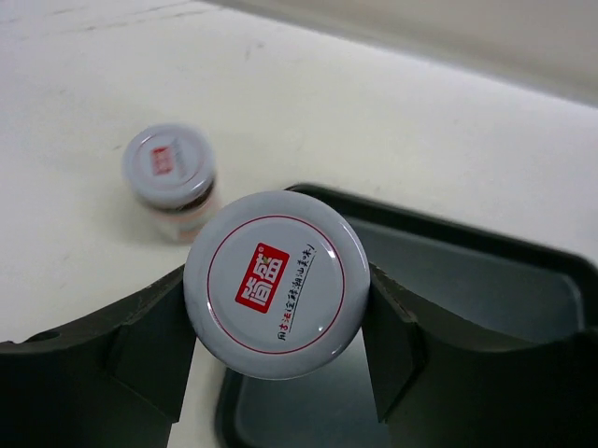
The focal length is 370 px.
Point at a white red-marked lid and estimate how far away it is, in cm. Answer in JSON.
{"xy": [277, 275], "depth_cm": 11.8}
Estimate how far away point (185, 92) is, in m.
0.386
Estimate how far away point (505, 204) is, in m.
0.392
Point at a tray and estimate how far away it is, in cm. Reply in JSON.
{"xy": [521, 289], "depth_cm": 35.8}
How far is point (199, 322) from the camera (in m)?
0.115
